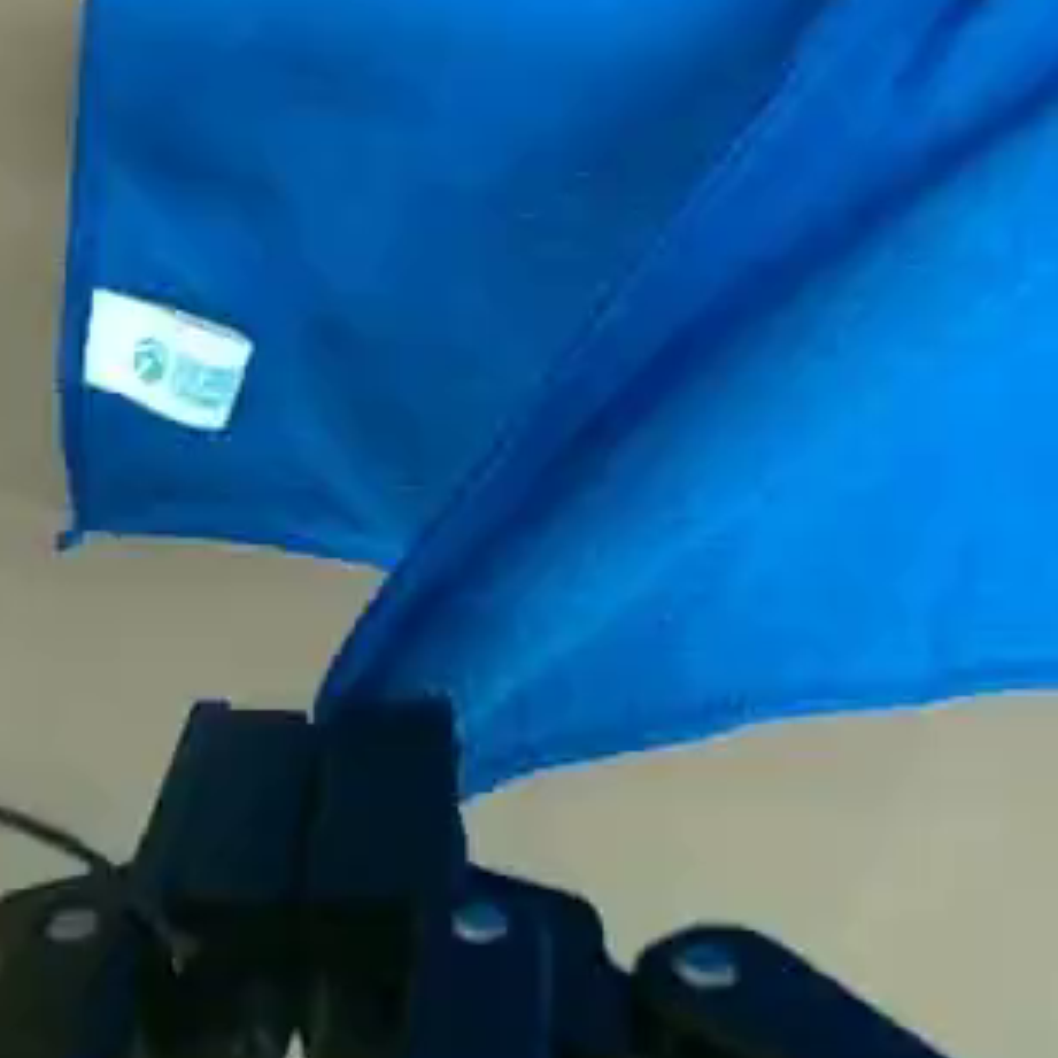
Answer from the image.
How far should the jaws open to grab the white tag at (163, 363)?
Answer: 22 millimetres
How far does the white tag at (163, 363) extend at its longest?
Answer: 33 millimetres
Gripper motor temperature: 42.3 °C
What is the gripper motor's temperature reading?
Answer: The gripper motor's temperature reading is 42.3 °C.
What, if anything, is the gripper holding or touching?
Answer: A blue cloth
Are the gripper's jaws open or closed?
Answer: Closed
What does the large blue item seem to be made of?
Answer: Fabric
